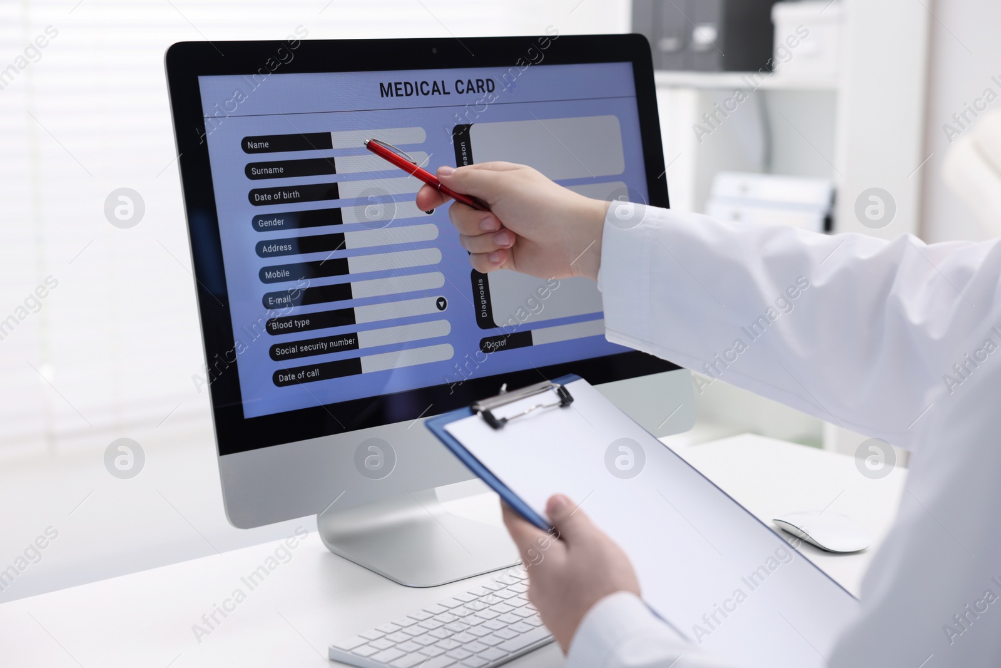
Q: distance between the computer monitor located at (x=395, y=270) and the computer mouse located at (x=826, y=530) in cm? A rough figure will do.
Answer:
48
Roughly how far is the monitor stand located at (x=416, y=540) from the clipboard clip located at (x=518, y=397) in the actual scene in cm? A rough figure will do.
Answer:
24
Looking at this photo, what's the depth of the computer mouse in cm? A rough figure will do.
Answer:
118
